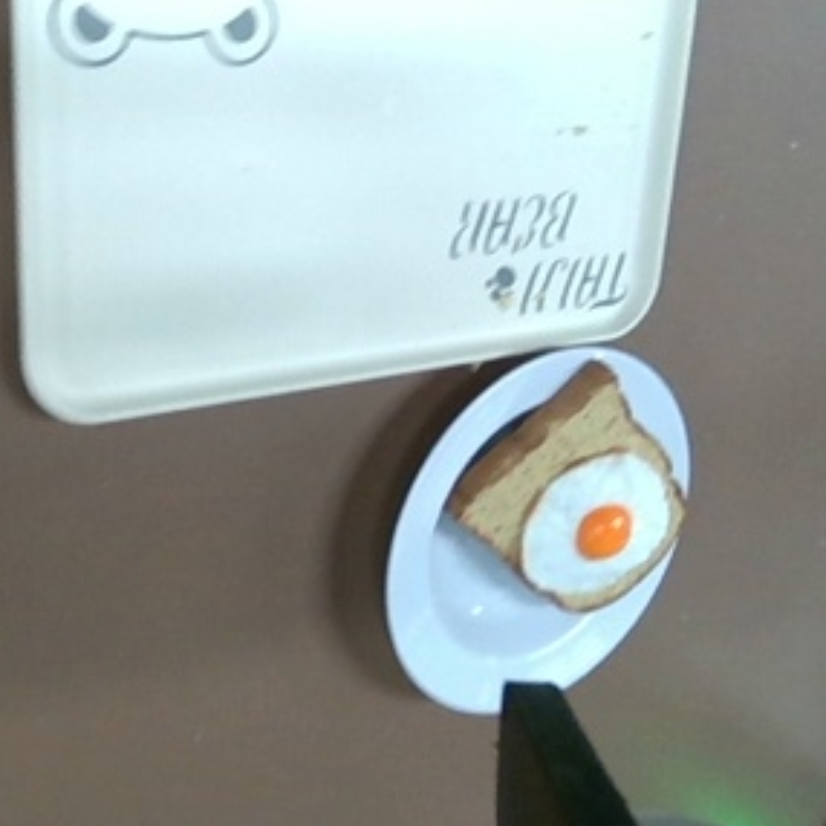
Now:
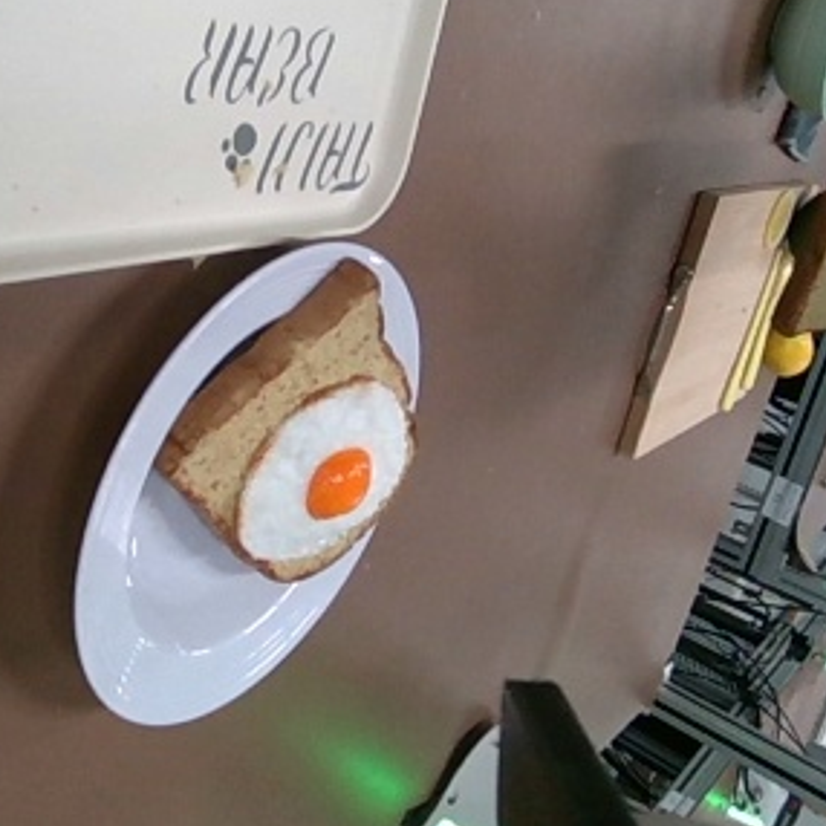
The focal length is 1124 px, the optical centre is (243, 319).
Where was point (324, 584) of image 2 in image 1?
[614, 619]
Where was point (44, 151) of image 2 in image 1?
[349, 300]
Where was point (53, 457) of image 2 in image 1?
[375, 503]
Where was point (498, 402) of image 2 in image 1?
[818, 479]
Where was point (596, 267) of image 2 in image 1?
out of view
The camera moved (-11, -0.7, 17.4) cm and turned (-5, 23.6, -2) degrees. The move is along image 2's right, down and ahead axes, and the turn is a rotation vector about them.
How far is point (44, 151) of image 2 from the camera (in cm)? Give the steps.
Match in image 1: (349, 300)
Lens distortion: small
Without the rotation = (349, 300) rotated by (5, -23.6, 2) degrees = (-125, 192)
Parallax in x = -125 - 44 = -169 px
Pixels from centre = -125 - 243 = -368 px
Depth = (focal length × move right - pixels from centre × move ahead) / parallax = (1124 × (-11) - (-368) × 17.4) / (-169) = (-12364 - (-6403.2)) / (-169) = -5960.8 / (-169) = 35.3 cm
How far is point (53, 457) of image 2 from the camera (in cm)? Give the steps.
Match in image 1: (375, 503)
Lens distortion: small
Without the rotation = (375, 503) rotated by (5, -23.6, 2) degrees = (-103, 404)
Parallax in x = -103 - 53 = -156 px
Pixels from centre = -103 - 243 = -346 px
Depth = (focal length × move right - pixels from centre × move ahead) / parallax = (1124 × (-11) - (-346) × 17.4) / (-156) = (-12364 - (-6020.4)) / (-156) = -6343.6 / (-156) = 40.7 cm
